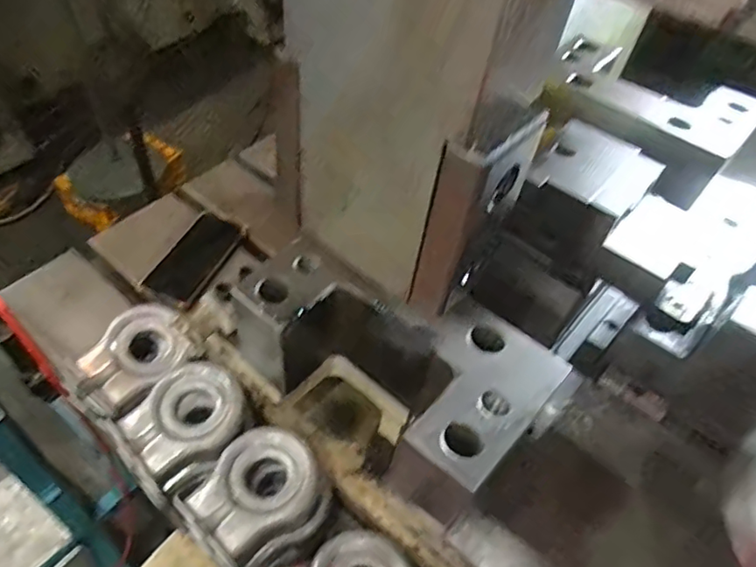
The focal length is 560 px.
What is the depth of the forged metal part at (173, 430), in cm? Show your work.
Edges: (138, 455), (238, 382)
Physical size ≈ 12.4 cm
Size in the image = √((238 - 138)² + (455 - 382)²) = 124 px
Distance = focal length × physical size / size in the image = 560 × 12.4 / 124 = 56.0 cm
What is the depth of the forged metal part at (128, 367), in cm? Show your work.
Edges: (80, 400), (179, 315)
Physical size ≈ 14.4 cm
Size in the image = √((179 - 80)² + (400 - 315)²) = 130 px
Distance = focal length × physical size / size in the image = 560 × 14.4 / 130 = 62.0 cm
